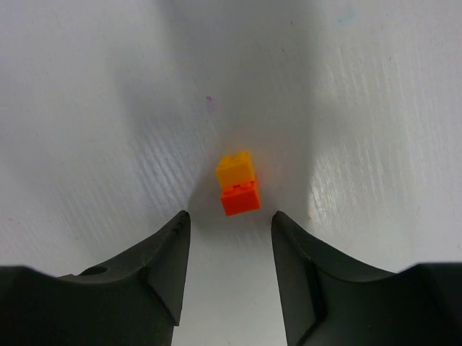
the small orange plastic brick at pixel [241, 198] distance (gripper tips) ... 2.7 centimeters
